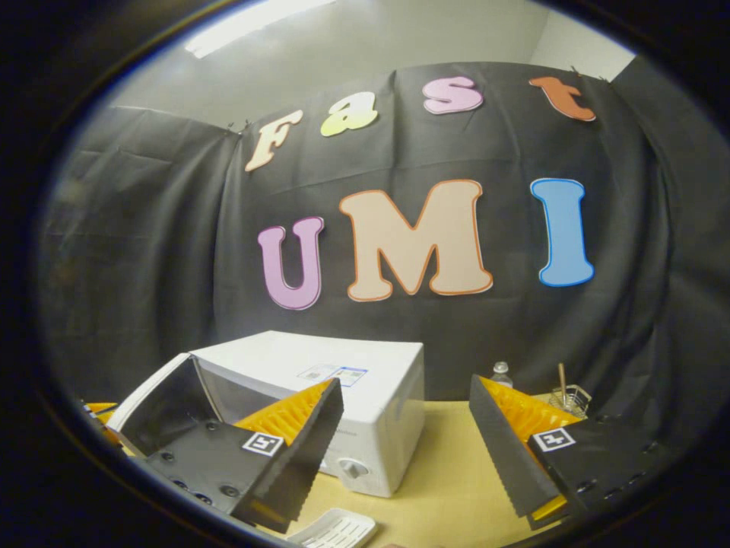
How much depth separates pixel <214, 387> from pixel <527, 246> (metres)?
0.08
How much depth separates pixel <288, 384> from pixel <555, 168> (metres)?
0.12
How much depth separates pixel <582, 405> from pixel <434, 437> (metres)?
0.13
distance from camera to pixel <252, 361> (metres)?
0.38
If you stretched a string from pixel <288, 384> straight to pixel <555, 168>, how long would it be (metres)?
0.75
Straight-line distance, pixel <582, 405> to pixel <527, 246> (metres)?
0.43
